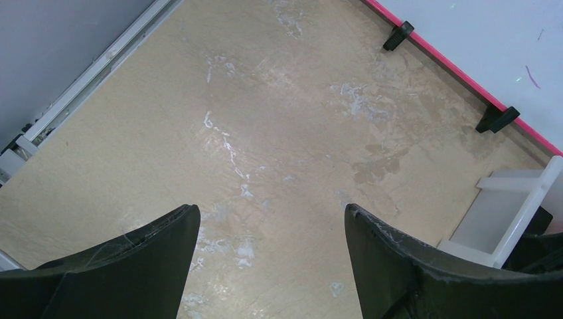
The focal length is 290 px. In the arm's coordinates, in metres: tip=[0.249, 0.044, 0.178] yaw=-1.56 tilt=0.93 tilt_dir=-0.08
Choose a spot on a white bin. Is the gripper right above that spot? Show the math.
White bin: at (516, 191)
Going straight down, the gripper lands at: (260, 198)
Offset right in the image ~ 0.257 m
Offset up in the image ~ 0.010 m
Image right, in the arm's axes = (cos(yaw), sin(yaw)) = (cos(-1.56), sin(-1.56)) = (0.011, -1.000)
Image up, in the arm's axes = (-sin(yaw), cos(yaw)) = (1.000, 0.011)
Move = offset right * image right + offset up * image up = 0.257 * (0.011, -1.000) + 0.010 * (1.000, 0.011) = (0.013, -0.257) m
Target = tip + move = (0.249, 0.044) + (0.013, -0.257) = (0.262, -0.213) m
Distance to move = sqrt(0.013**2 + (-0.257)**2) = 0.257 m
Lined up (within 0.02 m)? 0.257 >= 0.02, so no
